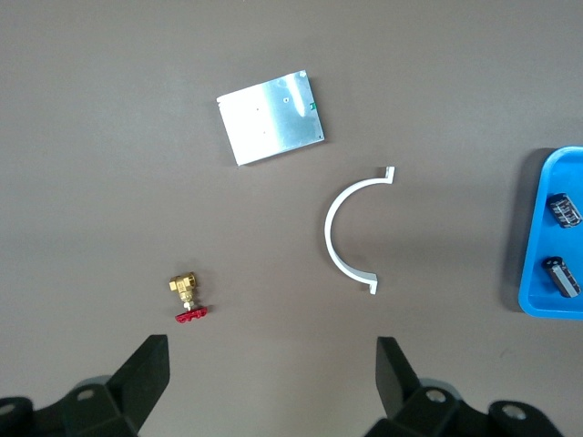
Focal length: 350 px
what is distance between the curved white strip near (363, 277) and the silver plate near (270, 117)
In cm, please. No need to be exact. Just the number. 28
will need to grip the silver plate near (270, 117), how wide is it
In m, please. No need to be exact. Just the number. 0.13
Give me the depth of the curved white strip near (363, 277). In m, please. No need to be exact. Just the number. 0.55
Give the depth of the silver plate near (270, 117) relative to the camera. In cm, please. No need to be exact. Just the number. 50
